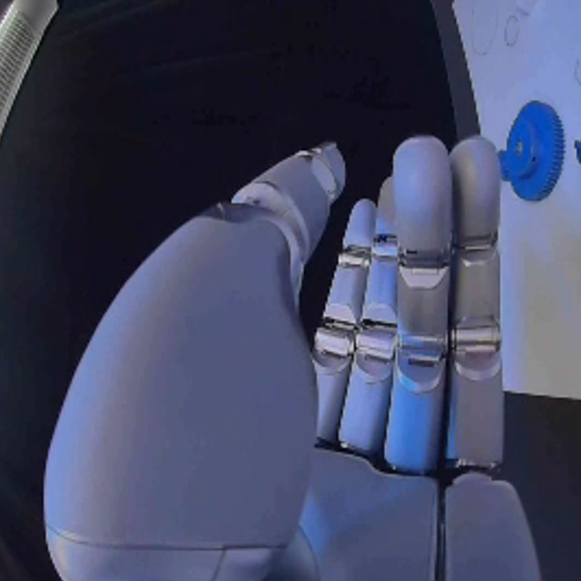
Prompt: I'd like to know the distance between the surface at (365, 88) and the surface at (531, 398).
Response: Between the surface at (365, 88) and the surface at (531, 398), the distance is 28.2 inches.

Prompt: Which one is farther, camera-wise: the surface at (265, 22) or the surface at (531, 398)?
Response: Comparing the surface at (531, 398) and the surface at (265, 22), the more distant object is the surface at (265, 22).

Prompt: Depth estimate for the surface at (206, 127), please.
Response: The camera sees the surface at (206, 127) at a depth of 29.1 inches.

Prompt: Kindly provide the distance between the surface at (36, 230) and the surface at (265, 22).
Response: In the real scene, the surface at (36, 230) and the surface at (265, 22) are separated by 37.5 inches, point to point.

Prompt: The surface at (365, 88) is how far from the camera?
Response: The range from the camera to the surface at (365, 88) is 27.5 inches.

Prompt: What is the depth value of the surface at (143, 125)?
Response: Along the camera's viewing axis, the surface at (143, 125) is 30.5 inches out.

Prompt: What is the distance between the camera and the surface at (123, 62)?
Response: The surface at (123, 62) lies at roughly 33.4 inches from the camera.

Prompt: From the camera's point of view, is the surface at (36, 230) more than 50 inches away?
Response: No

